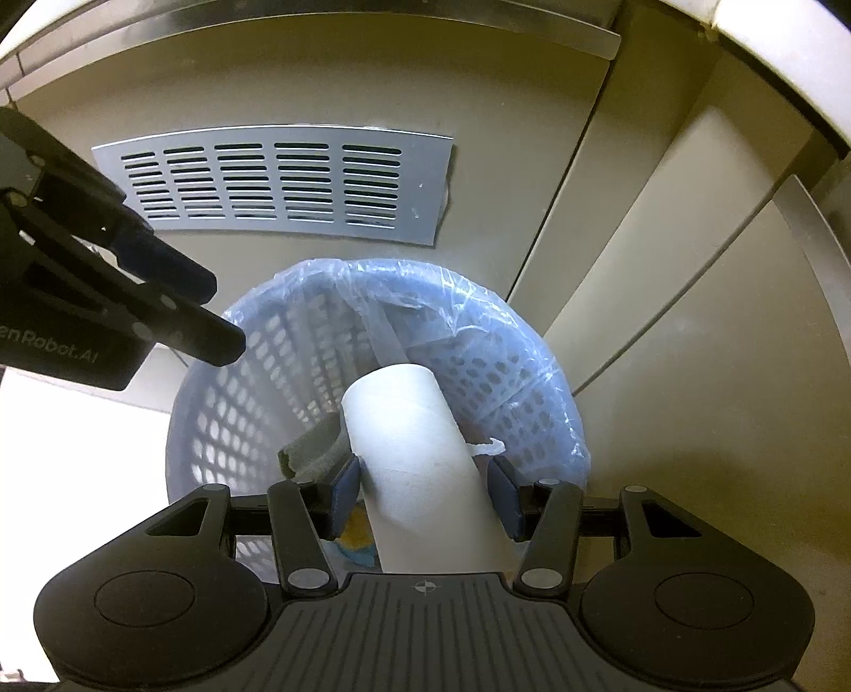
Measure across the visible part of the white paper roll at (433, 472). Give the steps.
Real span ~ 3.9 cm
Edges: (364, 493), (472, 461)
Apparent span = sqrt((472 - 364)**2 + (493 - 461)**2) = 113 px
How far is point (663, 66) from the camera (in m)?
0.11
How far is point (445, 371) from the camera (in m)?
0.28
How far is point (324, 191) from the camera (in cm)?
20.1
